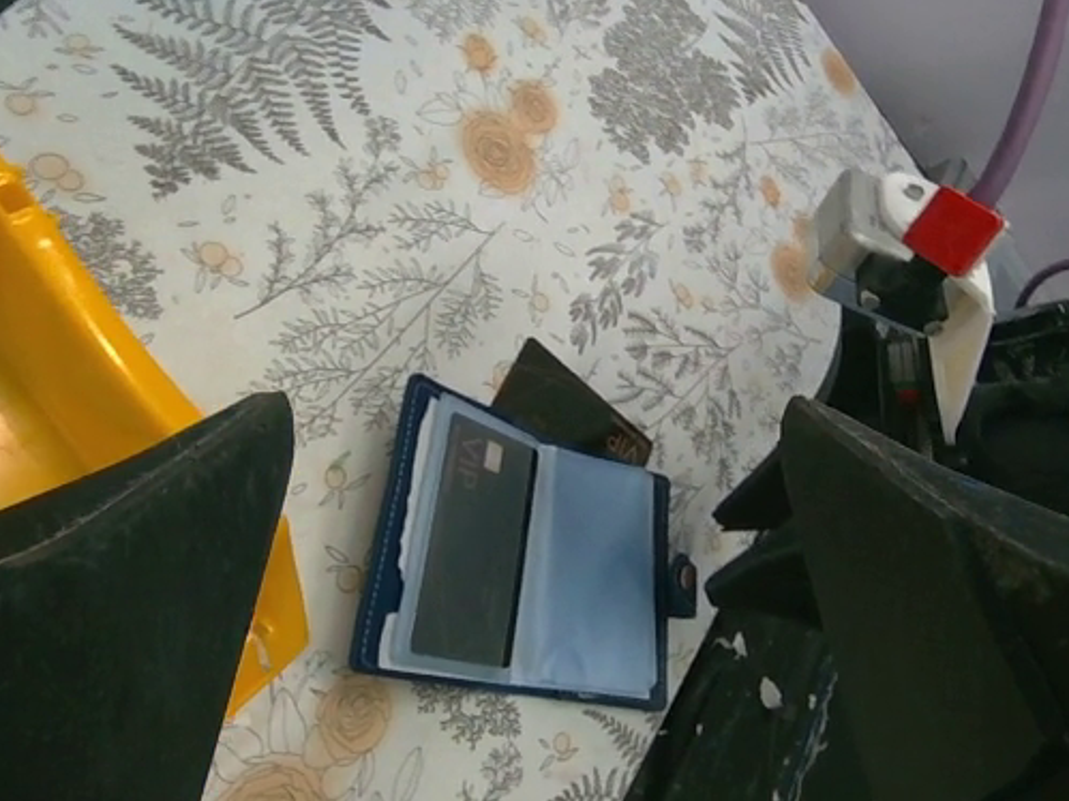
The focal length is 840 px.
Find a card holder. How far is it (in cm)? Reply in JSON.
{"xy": [592, 602], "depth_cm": 34.5}
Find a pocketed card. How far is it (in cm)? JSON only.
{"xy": [478, 534], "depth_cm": 31.3}
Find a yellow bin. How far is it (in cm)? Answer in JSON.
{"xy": [20, 380], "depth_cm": 25.3}
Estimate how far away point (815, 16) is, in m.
0.710
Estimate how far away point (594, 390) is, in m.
0.399
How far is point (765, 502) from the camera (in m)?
0.350
